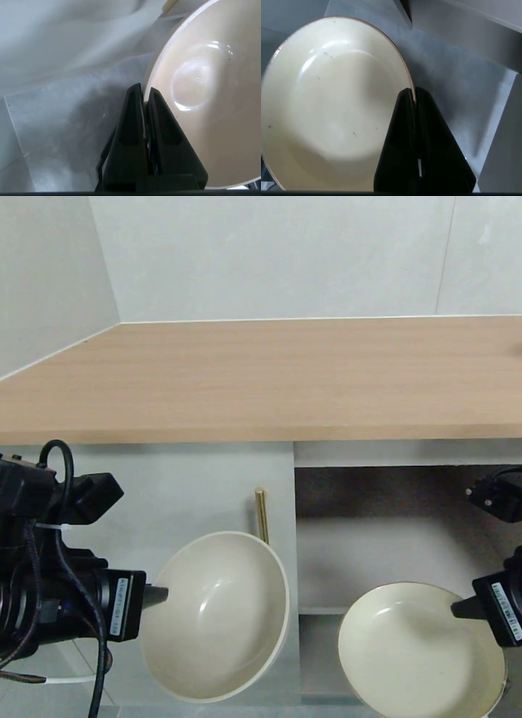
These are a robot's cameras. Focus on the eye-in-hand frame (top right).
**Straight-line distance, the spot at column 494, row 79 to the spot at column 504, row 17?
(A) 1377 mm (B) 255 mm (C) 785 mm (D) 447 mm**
(D)

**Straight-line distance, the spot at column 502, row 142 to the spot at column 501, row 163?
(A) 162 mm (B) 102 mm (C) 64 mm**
(C)

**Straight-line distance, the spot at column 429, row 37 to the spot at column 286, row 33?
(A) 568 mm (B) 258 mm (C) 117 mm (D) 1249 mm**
(A)

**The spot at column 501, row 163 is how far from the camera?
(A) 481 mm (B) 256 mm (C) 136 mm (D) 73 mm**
(A)

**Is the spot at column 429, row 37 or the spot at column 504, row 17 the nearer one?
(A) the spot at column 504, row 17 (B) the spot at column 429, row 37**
(A)

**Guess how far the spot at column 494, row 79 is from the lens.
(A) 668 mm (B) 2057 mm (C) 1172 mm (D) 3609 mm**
(A)

